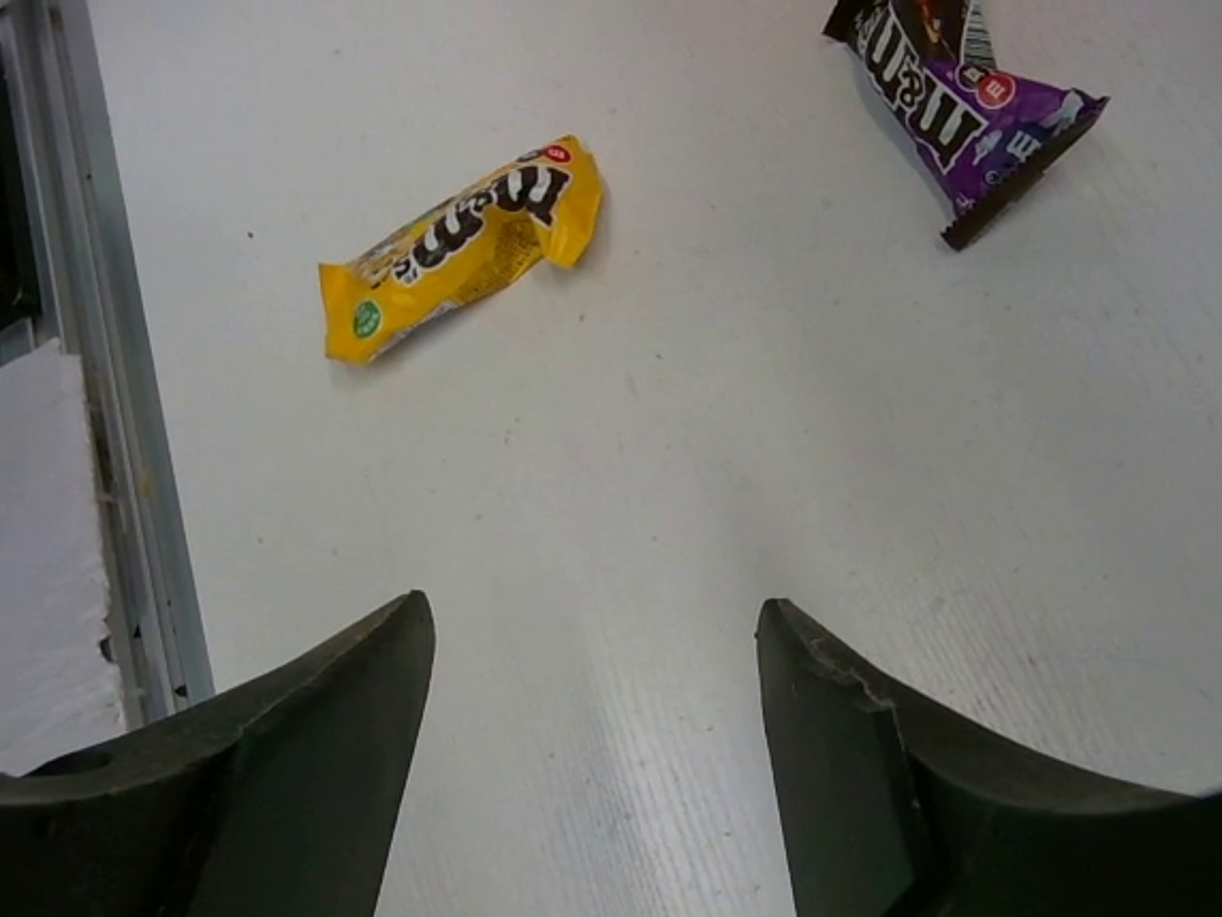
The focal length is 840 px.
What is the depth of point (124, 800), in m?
0.061
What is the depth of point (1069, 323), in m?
0.285
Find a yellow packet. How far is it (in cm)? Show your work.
Pixel: (460, 244)
Endpoints: (326, 314), (601, 185)
Size in the image = sqrt((601 - 326)**2 + (314 - 185)**2) = 304 px
True size ~ 12.6 cm
Depth = focal length * true size / size in the image = 840 * 12.6 / 304 = 34.8 cm
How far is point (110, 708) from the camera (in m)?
0.355
